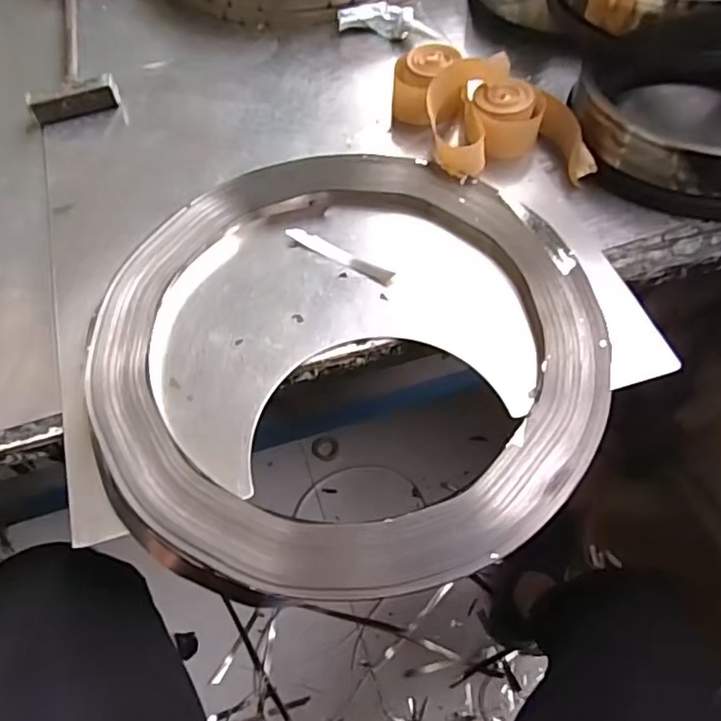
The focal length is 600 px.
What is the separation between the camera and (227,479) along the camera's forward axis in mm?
335

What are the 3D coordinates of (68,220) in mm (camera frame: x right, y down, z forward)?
(-222, -105, 445)

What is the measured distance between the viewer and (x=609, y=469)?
1037mm

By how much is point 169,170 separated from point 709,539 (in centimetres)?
101.3

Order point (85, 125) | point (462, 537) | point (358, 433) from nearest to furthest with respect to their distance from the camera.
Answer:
point (462, 537) < point (85, 125) < point (358, 433)

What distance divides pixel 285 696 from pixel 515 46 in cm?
93.4

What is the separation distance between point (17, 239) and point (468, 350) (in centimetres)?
36.9

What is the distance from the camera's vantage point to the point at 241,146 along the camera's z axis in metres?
0.48

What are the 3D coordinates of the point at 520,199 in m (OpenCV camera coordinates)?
(0.114, -0.116, 0.450)

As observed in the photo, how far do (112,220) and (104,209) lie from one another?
12 millimetres

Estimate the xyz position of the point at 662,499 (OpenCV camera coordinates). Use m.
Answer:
(0.494, 0.231, 1.015)

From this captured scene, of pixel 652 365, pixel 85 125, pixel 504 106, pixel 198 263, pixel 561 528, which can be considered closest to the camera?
pixel 652 365

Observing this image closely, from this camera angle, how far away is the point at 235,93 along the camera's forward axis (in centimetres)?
52.2

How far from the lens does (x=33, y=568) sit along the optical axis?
397 millimetres

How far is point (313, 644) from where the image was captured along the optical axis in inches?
38.26

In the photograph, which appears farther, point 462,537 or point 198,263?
point 198,263

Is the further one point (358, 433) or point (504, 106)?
point (358, 433)

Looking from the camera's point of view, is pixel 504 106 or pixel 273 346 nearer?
pixel 273 346

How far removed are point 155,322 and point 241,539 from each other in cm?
16.1

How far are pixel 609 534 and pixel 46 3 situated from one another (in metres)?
1.09

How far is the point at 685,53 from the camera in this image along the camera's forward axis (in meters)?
0.48

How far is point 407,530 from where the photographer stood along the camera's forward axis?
1.025 ft

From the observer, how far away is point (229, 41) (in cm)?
57.7
